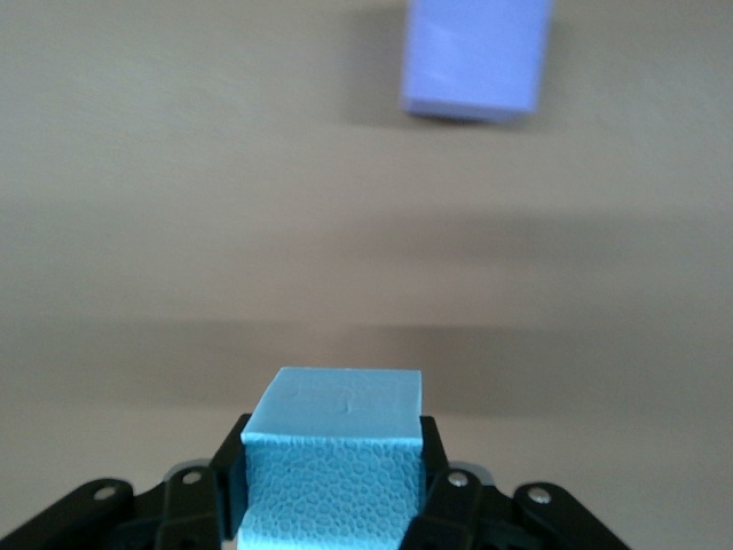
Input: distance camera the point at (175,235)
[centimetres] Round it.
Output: 29 centimetres
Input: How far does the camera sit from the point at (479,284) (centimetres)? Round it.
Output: 29 centimetres
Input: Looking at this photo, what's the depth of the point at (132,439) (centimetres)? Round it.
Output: 33 centimetres
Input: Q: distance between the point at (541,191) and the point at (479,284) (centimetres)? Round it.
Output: 7 centimetres
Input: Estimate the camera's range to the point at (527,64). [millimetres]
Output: 206 millimetres
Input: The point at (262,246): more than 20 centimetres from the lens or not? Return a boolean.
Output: true
